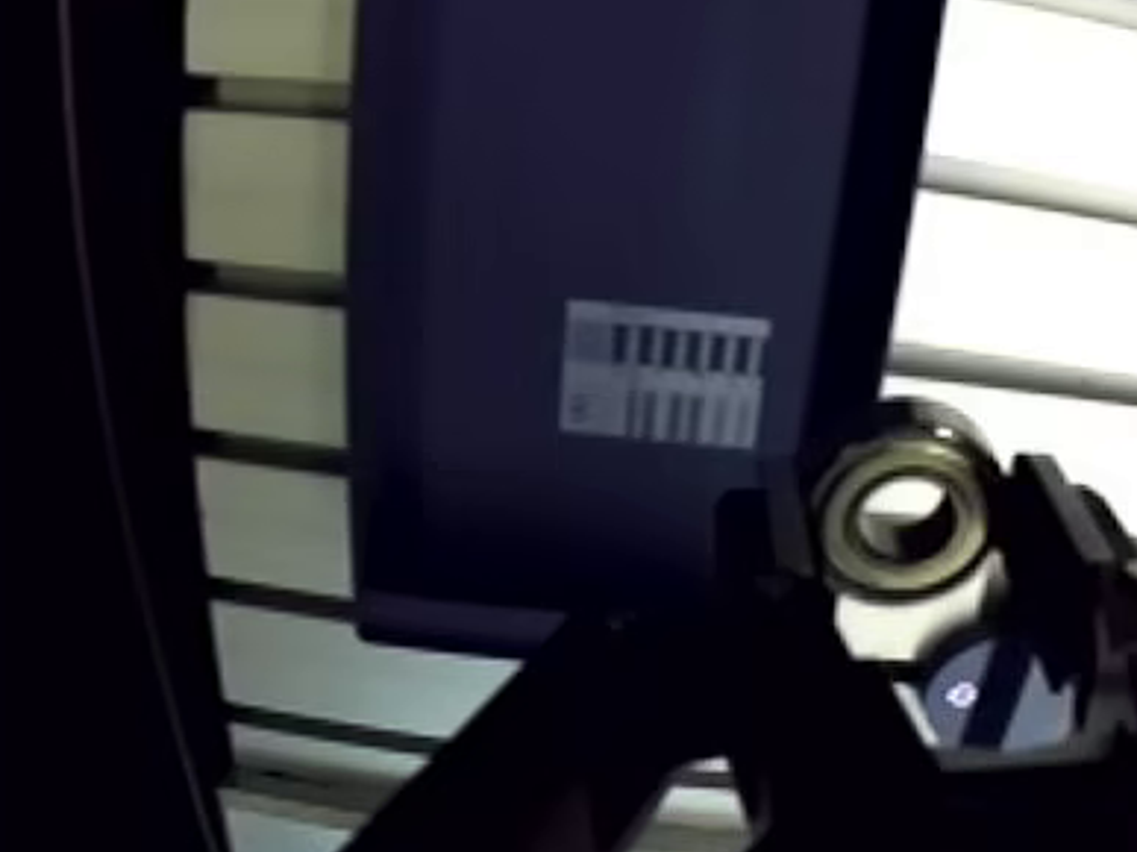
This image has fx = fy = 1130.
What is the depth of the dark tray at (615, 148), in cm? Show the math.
Actual span ≈ 12.7 cm
Opposite edges: (352, 223), (903, 258)
Apparent span = sqrt((903 - 352)^2 + (258 - 223)^2) = 552 px
Distance from the camera = focal length * actual span / apparent span = 1130 * 12.7 / 552 = 26.0 cm
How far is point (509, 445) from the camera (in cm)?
29.0
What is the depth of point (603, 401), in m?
0.286
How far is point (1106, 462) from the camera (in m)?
0.303
